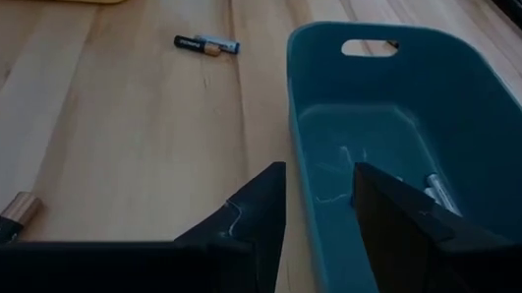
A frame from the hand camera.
the small battery at pixel (230,46) position wrt fingertips - 0.065 m left; 0.014 m up; 0.215 m forward
left/right shift for the teal bin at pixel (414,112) - 0.100 m right
